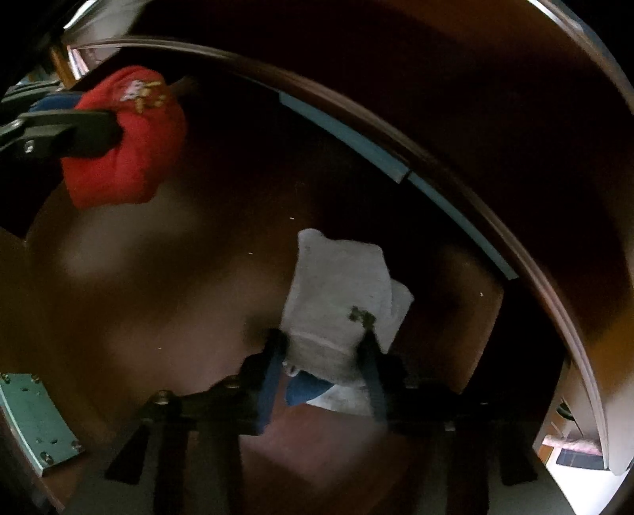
Estimate the real-world distance between the spot at pixel (288,353) and the spot at pixel (109,275).
11.0 centimeters
What's the z-distance of the spot at pixel (109,275) from the camera?
10.0 centimeters
Work out how far the spot at pixel (209,447) is from the camera's viewpoint.
4.6 centimeters
Give the depth of the spot at pixel (288,353) relative to the camera.
9.8 centimeters
From this vantage point, how far off is the spot at pixel (333,369)?
9.4 centimeters
how far is the spot at pixel (209,447) from the spot at pixel (333,369) in real life
5.9 centimeters
